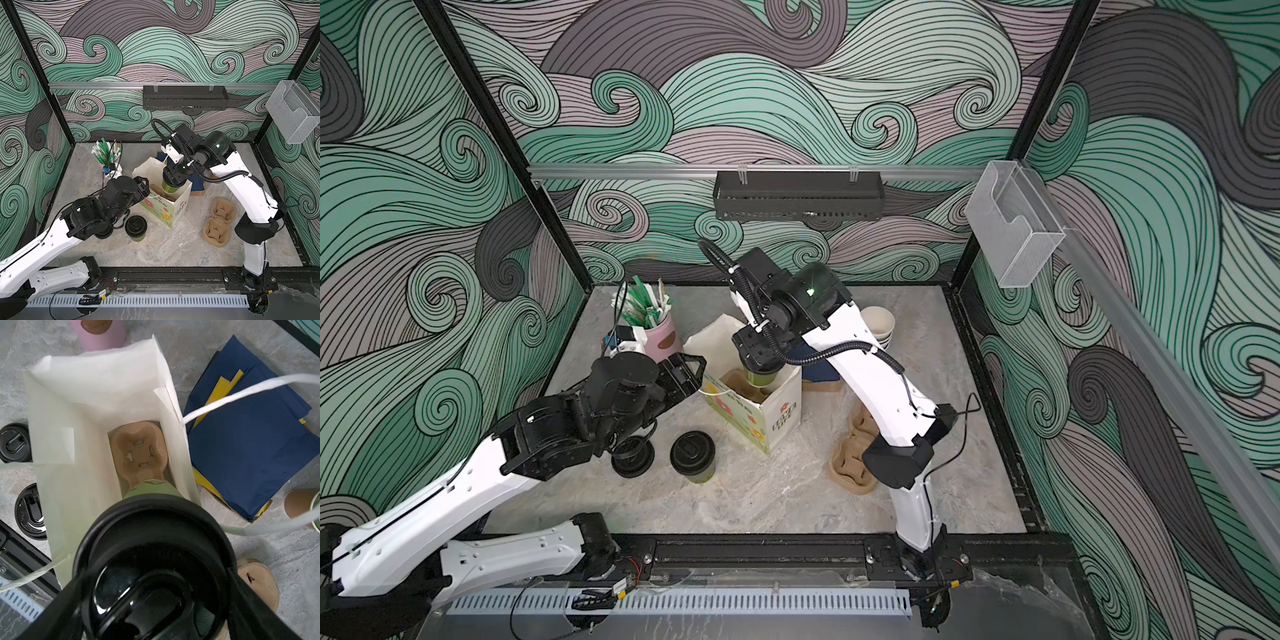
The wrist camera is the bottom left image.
Query: Quick check: how far is the spot at pixel (268, 608) from the brown cup carrier at (138, 450) (meters)? Number only.
Result: 0.334
Query: Quick check: how far is the spot at pixel (34, 408) from the spot at pixel (229, 477) (meters)? Number only.
Result: 0.336
Query: Quick check: how far is the spot at pixel (5, 445) from the spot at pixel (169, 570) (meters)? Number only.
Result: 0.443
Query: Quick check: how far is the spot at pixel (233, 358) from the spot at pixel (263, 555) (meters)? Number only.
Result: 0.387
Query: How much more remote from the camera is the brown cup carrier at (138, 450) than the spot at pixel (268, 608) (meters)? Number only.
Result: 0.307
Query: Need the camera-distance difference: the spot at pixel (233, 358) minus the spot at pixel (34, 408). (in meters) Number only.
Result: 0.187
Query: Tell me the distance between the camera and the spot at pixel (5, 445). (in meters) Number only.
Result: 0.364
